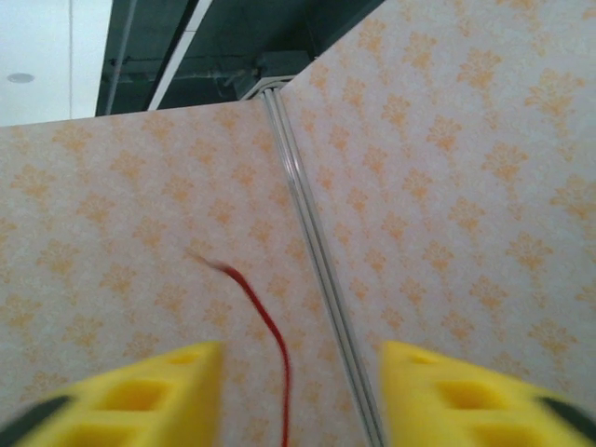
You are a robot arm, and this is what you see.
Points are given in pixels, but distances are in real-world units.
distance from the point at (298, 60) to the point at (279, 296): 376cm
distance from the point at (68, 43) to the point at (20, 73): 45cm
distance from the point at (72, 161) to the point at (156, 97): 298cm
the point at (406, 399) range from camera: 7cm
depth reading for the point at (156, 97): 325cm
